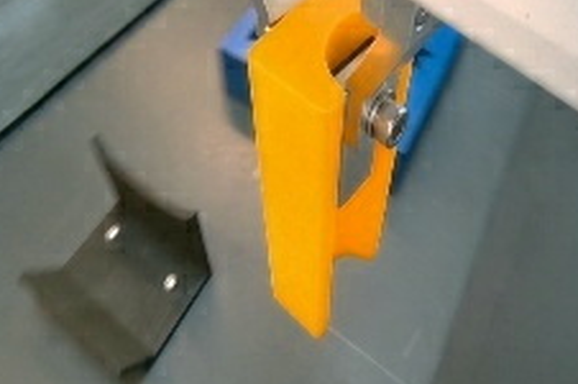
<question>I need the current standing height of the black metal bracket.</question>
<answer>5.7 cm</answer>
